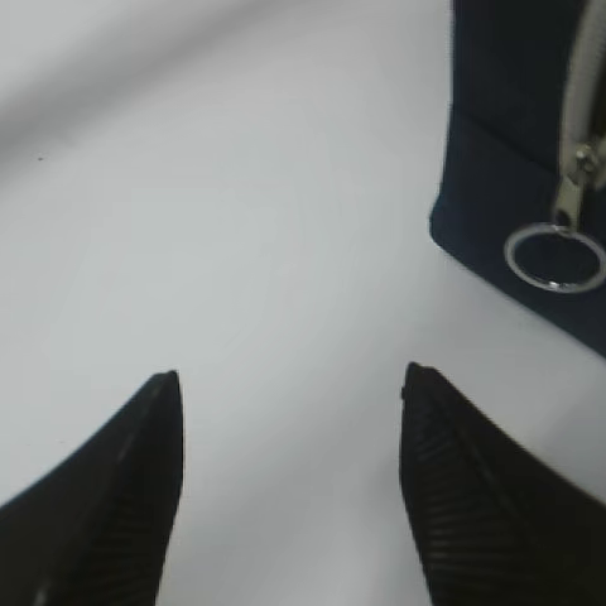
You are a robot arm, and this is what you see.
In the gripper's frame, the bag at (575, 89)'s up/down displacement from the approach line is 5.2 cm up.
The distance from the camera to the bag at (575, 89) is 15.4 cm.
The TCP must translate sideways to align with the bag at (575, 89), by 7.2 cm right.
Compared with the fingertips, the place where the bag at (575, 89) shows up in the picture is higher.
